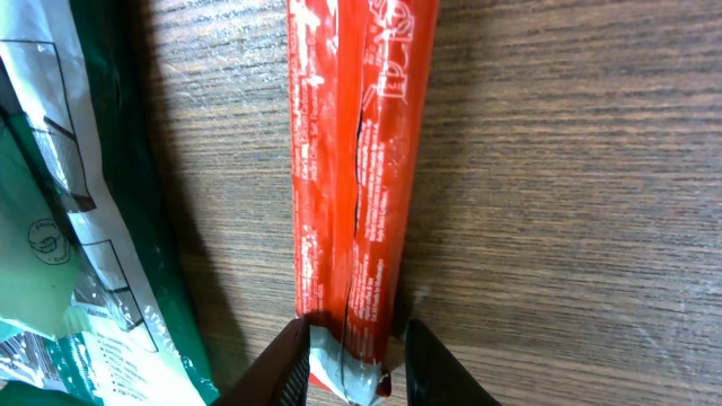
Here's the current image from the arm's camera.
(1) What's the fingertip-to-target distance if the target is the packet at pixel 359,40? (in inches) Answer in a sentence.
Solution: The separation between the fingertips and the packet at pixel 359,40 measures 2.8 in.
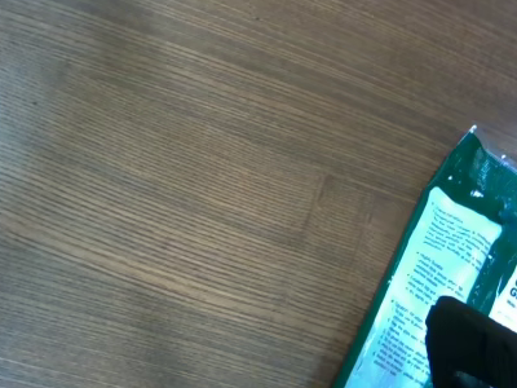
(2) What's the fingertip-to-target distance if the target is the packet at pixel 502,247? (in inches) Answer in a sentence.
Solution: The separation between the fingertips and the packet at pixel 502,247 measures 10.1 in.
